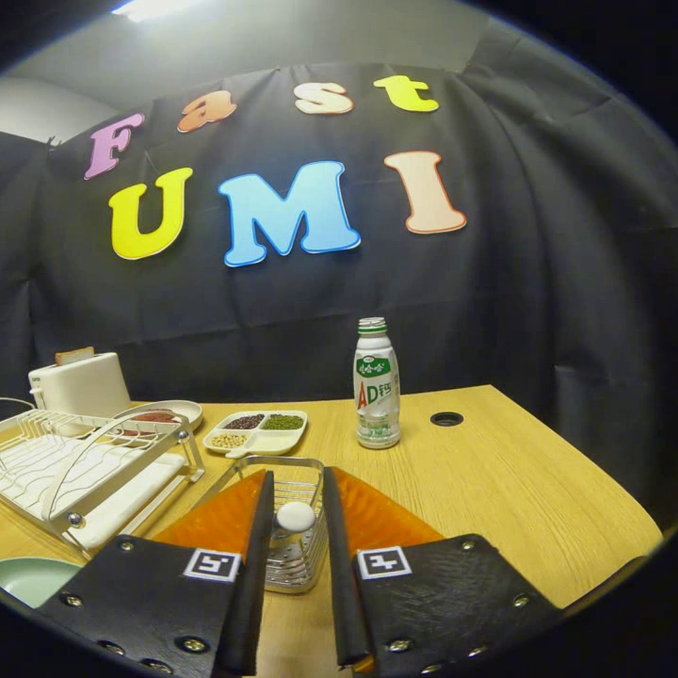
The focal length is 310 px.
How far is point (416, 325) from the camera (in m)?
0.696
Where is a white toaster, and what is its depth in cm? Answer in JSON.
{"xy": [80, 384], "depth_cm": 49.4}
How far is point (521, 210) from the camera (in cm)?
57.3
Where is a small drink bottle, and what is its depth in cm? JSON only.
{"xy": [376, 384], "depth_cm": 37.9}
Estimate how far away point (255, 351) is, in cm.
75.1
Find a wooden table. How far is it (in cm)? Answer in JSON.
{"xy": [502, 490], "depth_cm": 23.9}
